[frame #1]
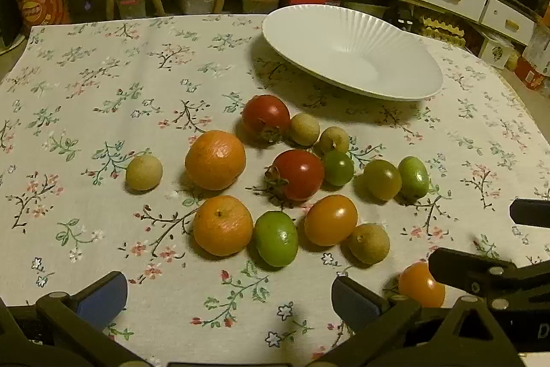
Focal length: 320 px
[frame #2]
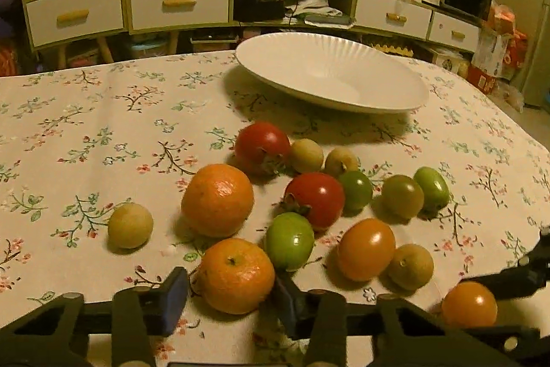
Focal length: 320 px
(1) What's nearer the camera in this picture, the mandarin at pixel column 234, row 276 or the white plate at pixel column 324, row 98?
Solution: Looking at the mandarin at pixel column 234, row 276 and the white plate at pixel column 324, row 98, the camera sits closer to the mandarin.
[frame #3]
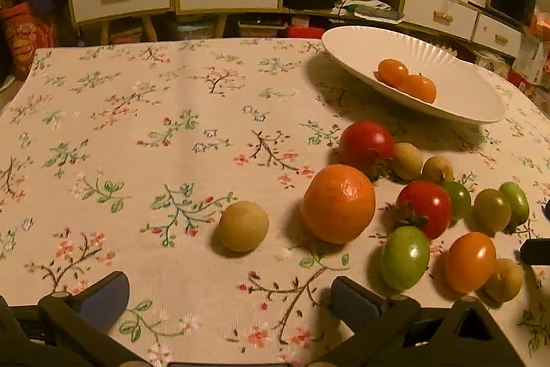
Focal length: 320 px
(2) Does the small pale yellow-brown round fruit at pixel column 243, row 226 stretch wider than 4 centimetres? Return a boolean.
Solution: False
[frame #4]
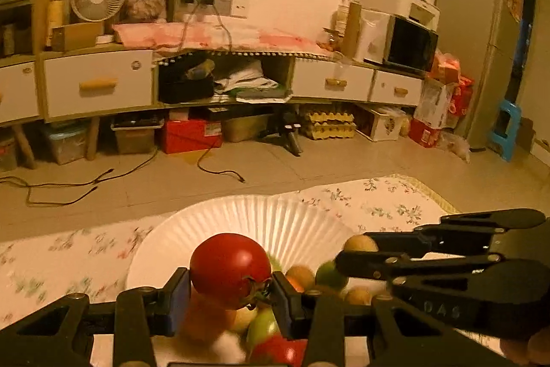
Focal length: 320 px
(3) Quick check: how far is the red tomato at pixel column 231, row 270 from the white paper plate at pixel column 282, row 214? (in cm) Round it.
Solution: The distance separating the red tomato at pixel column 231, row 270 and the white paper plate at pixel column 282, row 214 is roughly 17 centimetres.
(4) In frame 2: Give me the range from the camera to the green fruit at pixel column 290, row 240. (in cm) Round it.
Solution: Judging by eye, the green fruit at pixel column 290, row 240 is 16 centimetres from the camera.
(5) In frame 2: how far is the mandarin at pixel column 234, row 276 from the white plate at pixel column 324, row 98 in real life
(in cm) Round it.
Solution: Taking depth into account, the white plate at pixel column 324, row 98 and the mandarin at pixel column 234, row 276 are 16 centimetres apart.
